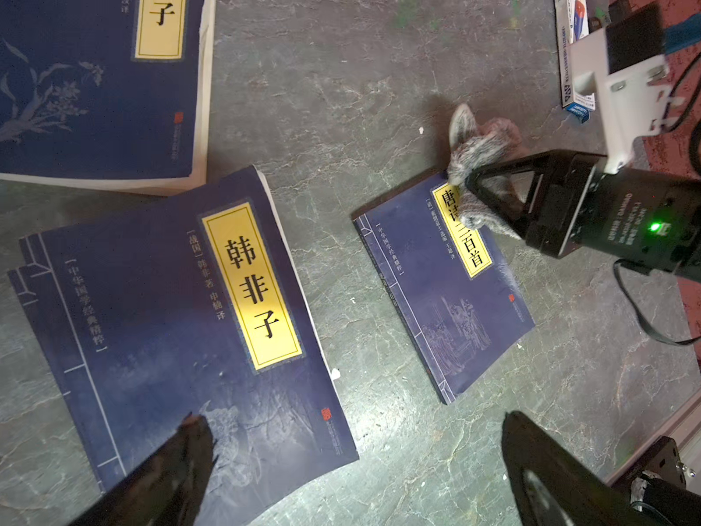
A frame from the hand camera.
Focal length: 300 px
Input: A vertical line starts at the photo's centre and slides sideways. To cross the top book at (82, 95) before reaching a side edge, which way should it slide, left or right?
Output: left
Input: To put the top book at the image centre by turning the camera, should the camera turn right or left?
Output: left
